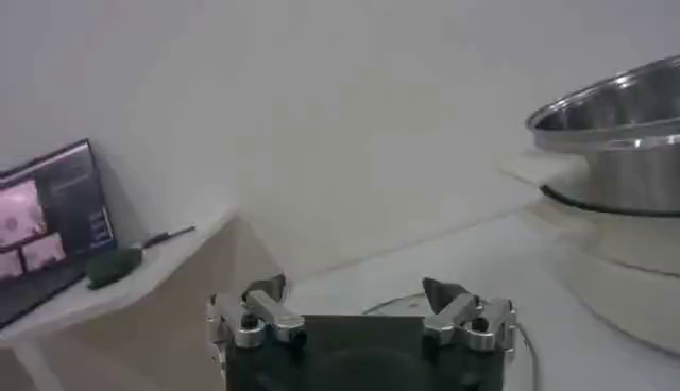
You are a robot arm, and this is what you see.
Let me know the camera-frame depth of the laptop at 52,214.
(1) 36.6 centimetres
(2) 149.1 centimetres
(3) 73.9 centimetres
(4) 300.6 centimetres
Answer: (3)
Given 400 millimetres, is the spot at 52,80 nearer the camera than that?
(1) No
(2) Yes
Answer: (1)
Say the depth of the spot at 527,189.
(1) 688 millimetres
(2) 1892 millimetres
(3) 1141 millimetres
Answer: (1)
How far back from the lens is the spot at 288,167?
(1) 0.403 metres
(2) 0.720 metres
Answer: (2)
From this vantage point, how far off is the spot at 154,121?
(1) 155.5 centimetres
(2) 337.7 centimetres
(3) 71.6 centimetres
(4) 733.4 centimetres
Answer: (3)
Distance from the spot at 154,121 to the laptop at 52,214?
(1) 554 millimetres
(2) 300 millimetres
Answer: (2)
